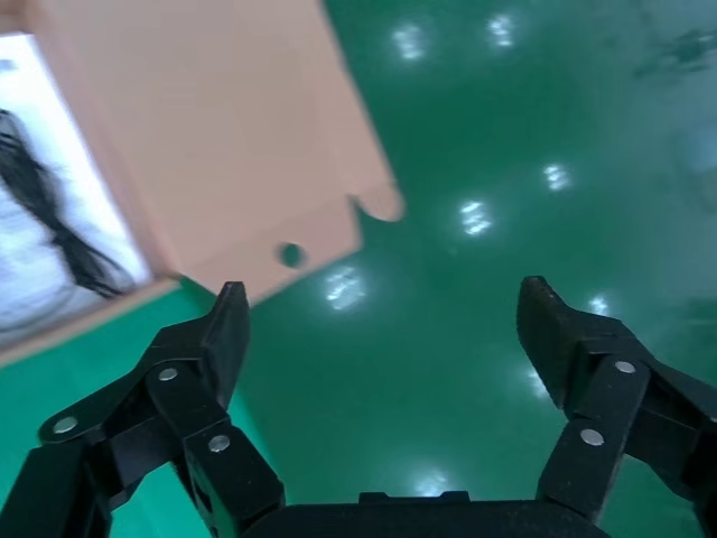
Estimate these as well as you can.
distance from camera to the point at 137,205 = 354 mm.
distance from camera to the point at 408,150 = 528 mm.
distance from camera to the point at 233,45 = 407 mm.
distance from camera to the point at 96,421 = 94 mm.
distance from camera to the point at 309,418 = 410 mm.
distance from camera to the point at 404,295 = 495 mm.
